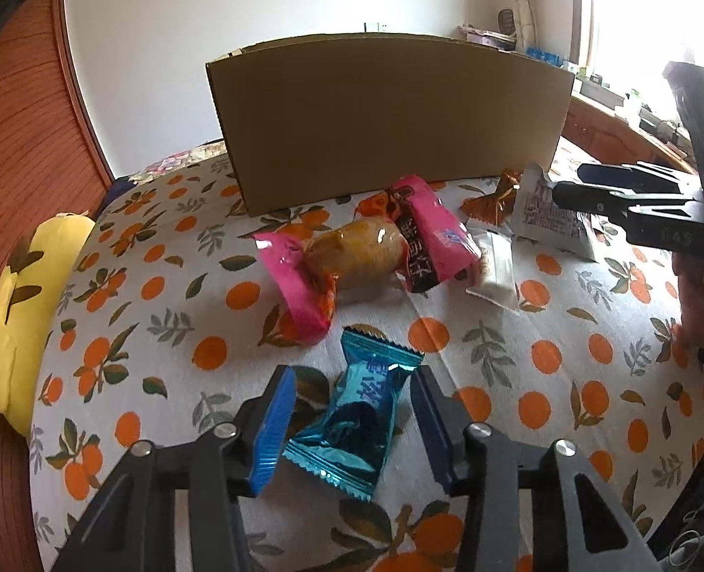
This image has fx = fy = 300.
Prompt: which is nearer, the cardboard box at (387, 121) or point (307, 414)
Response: Point (307, 414)

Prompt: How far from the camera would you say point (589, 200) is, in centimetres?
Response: Around 13.4cm

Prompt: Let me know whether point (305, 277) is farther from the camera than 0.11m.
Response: Yes

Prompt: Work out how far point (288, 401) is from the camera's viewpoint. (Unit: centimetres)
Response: Around 10.1cm

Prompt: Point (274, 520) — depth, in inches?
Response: Around 3.5in

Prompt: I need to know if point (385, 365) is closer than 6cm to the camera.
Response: No

